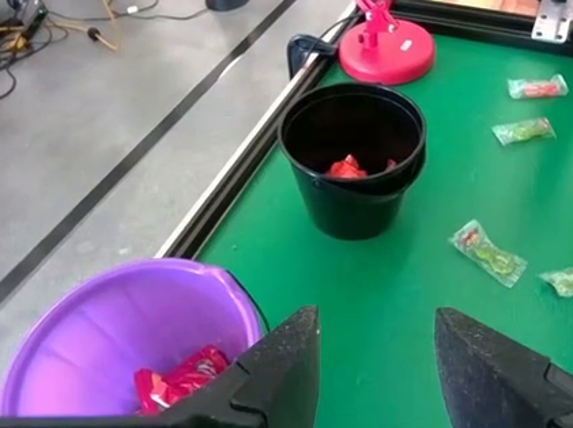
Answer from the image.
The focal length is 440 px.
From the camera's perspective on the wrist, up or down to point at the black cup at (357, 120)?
up
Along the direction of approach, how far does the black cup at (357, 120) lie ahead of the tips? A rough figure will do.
17 inches
